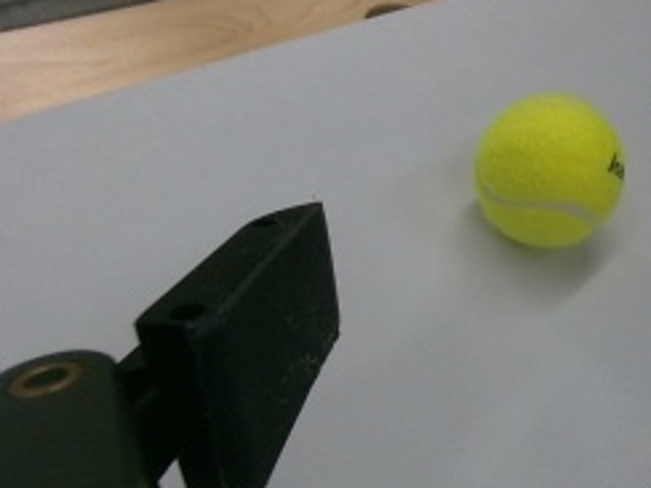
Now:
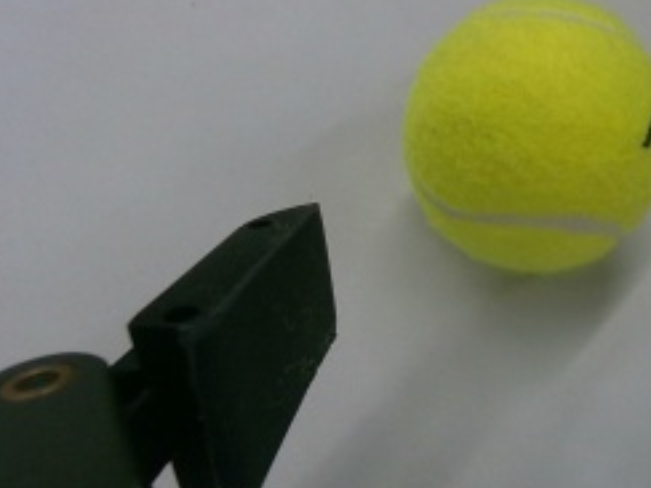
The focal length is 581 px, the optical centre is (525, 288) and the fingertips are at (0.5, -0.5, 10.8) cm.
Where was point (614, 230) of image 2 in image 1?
[592, 218]
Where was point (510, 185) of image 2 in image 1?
[539, 184]
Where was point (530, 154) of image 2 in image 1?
[550, 168]
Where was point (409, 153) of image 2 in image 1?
[479, 171]
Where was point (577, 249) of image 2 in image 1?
[571, 226]
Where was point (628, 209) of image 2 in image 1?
[600, 204]
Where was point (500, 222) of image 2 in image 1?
[531, 205]
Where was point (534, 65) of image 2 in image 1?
[554, 125]
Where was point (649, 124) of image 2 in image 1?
[611, 159]
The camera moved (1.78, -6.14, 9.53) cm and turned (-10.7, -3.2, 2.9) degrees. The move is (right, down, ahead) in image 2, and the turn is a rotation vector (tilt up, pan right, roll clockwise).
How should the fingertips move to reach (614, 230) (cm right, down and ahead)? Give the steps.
Match in image 1: (592, 218)
Lens distortion: small
Corrected for the turn = (592, 218) rotated by (10.7, 3.2, -2.9) degrees = (622, 99)
Disparity in y = 99 - 230 = -131 px
Pixels from centre = 99 - 288 = -189 px
Depth = (focal length * move down - pixels from centre * move ahead) / disparity = (581 * (-6.14) - (-189) * 9.53) / (-131) = (-3567.34 - (-1801.17)) / (-131) = -1766.17 / (-131) = 13.5 cm
Right of the camera = (x - centre x) * depth / focal length = (614 - 525) * 13.5 / 581 = 2.1 cm
Down from the camera = (y - centre y) * depth / focal length = (230 - 288) * 13.5 / 581 = -1.3 cm
From the fingertips = (right, down, depth) - fingertips = (2.1, -1.3, 13.5) - (0.5, -0.5, 10.8) = (1.6, -0.8, 2.7) cm
If I closed now, would that point be between the fingertips? no
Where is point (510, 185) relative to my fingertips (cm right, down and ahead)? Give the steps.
Match in image 1: (539, 184)
Lens distortion: small
Corrected for the turn = (539, 184) rotated by (10.7, 3.2, -2.9) degrees = (565, 65)
Disparity in y = 65 - 185 = -120 px
Pixels from centre = 65 - 288 = -223 px
Depth = (focal length * move down - pixels from centre * move ahead) / disparity = (581 * (-6.14) - (-223) * 9.53) / (-120) = (-3567.34 - (-2125.19)) / (-120) = -1442.15 / (-120) = 12.0 cm
Right of the camera = (x - centre x) * depth / focal length = (510 - 525) * 12.0 / 581 = -0.3 cm
Down from the camera = (y - centre y) * depth / focal length = (185 - 288) * 12.0 / 581 = -2.1 cm
From the fingertips = (right, down, depth) - fingertips = (-0.3, -2.1, 12.0) - (0.5, -0.5, 10.8) = (-0.8, -1.6, 1.2) cm
If I closed now, would that point be between the fingertips? no
